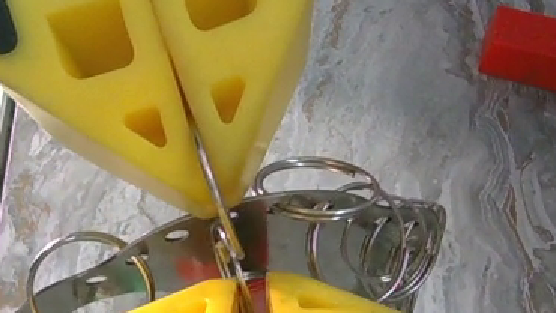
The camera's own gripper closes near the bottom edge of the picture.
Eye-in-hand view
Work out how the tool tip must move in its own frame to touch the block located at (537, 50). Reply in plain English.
The hand-frame displacement from the fingertips to the block located at (537, 50) is 15.7 centimeters right, 4.8 centimeters down and 22.3 centimeters forward.
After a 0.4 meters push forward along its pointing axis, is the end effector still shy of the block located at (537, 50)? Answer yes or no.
no
